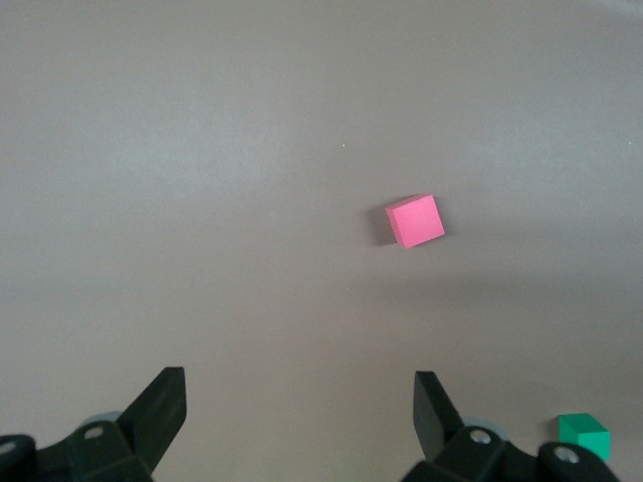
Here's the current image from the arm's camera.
The photo places the green cube seen at column 585, row 437 at a depth of 59.8 cm.
Of the red cube seen at column 414, row 222 and the spot at column 23, row 404, the one sitting further away is the spot at column 23, row 404.
The distance of the red cube seen at column 414, row 222 from the spot at column 537, row 230 is about 21.6 cm.
The photo places the spot at column 537, row 230 at a depth of 60.4 cm.
The spot at column 44, row 454 lies at roughly 10.3 cm from the camera.
The spot at column 451, row 131 has a depth from the camera of 58.3 cm.
From the viewpoint of this photo, the spot at column 467, row 371 is 63.7 cm away.
The estimated distance from the green cube seen at column 585, row 437 to the spot at column 23, row 404 is 90.7 cm.
